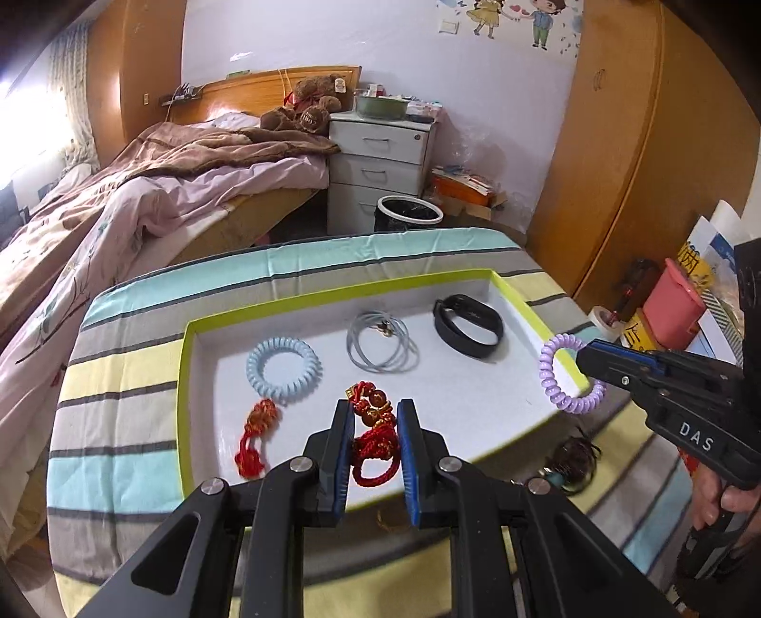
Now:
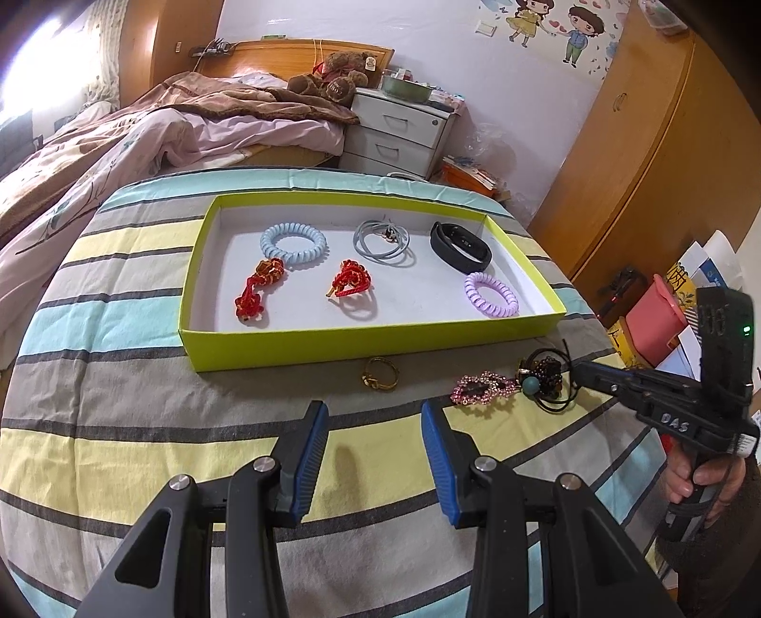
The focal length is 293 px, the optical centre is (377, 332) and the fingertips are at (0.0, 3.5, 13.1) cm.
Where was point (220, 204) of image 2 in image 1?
[194, 330]
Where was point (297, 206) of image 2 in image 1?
[278, 315]
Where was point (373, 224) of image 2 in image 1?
[366, 317]
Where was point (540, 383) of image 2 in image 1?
[565, 478]
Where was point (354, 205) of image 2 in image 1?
[341, 300]
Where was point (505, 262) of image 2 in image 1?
[518, 324]
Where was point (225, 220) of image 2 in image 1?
[205, 342]
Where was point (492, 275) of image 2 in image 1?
[508, 352]
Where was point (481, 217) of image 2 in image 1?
[485, 274]
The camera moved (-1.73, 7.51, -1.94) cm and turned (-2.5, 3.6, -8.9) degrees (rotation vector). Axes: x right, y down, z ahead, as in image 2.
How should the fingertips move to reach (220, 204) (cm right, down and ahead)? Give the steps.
Match in image 1: (194, 330)
Lens distortion: too large to triangulate
Depth by eye ≈ 20.4 cm
Right of the camera ≈ -13.3 cm
Down from the camera ≈ -10.8 cm
Offset = (right, down, depth) − fingertips = (-13.3, -10.8, 20.4) − (0.0, 3.5, 13.1) = (-13.3, -14.3, 7.3) cm
Is that point where the fingertips would close? no
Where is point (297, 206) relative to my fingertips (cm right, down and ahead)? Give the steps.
Match in image 1: (278, 315)
Lens distortion: too large to triangulate
Depth by eye ≈ 23.2 cm
Right of the camera ≈ -7.0 cm
Down from the camera ≈ -11.1 cm
Offset = (right, down, depth) − fingertips = (-7.0, -11.1, 23.2) − (0.0, 3.5, 13.1) = (-7.0, -14.6, 10.1) cm
Is that point where the fingertips would close? no
